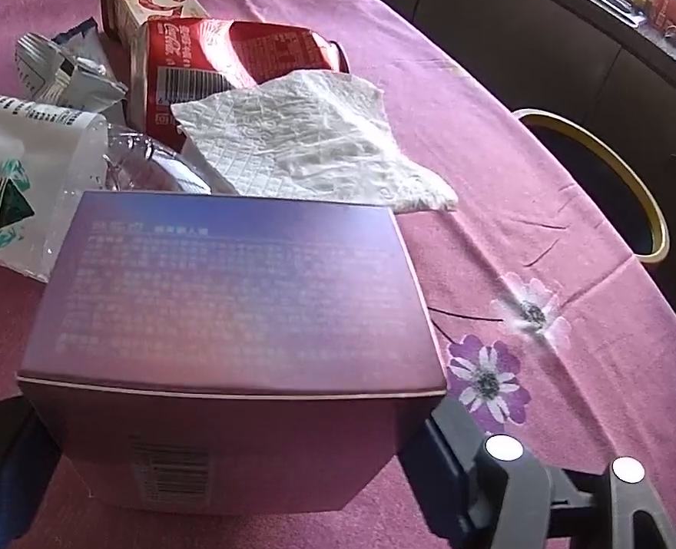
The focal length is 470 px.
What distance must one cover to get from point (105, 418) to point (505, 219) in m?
0.26

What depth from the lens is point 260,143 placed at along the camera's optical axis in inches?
7.13

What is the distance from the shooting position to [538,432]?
0.19m

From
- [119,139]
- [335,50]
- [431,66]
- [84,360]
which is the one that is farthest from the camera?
[431,66]

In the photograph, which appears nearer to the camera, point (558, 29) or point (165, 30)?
point (165, 30)

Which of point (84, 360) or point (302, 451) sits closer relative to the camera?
point (84, 360)

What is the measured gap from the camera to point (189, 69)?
197 mm

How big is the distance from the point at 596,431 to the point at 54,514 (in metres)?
0.23

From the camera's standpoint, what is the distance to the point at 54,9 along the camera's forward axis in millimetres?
296

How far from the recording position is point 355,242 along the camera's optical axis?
0.10m

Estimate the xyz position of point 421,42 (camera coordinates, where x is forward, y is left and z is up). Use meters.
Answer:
(0.423, -0.092, 0.223)

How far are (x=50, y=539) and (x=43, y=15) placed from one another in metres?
0.38

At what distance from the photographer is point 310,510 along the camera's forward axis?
12.9cm

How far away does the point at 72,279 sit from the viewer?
7.9 cm

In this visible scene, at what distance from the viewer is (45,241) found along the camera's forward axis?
0.444 feet

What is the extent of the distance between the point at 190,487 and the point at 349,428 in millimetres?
49

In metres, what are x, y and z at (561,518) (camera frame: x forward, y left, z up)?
(0.071, -0.043, -0.044)

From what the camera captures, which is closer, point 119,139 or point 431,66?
point 119,139

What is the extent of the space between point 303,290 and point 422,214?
0.586 feet

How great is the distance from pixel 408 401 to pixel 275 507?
0.222 feet

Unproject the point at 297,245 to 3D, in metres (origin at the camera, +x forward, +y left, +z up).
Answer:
(0.100, 0.009, 0.006)

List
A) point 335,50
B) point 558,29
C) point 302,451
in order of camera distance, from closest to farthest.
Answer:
point 302,451, point 335,50, point 558,29

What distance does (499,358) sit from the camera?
21.1 cm
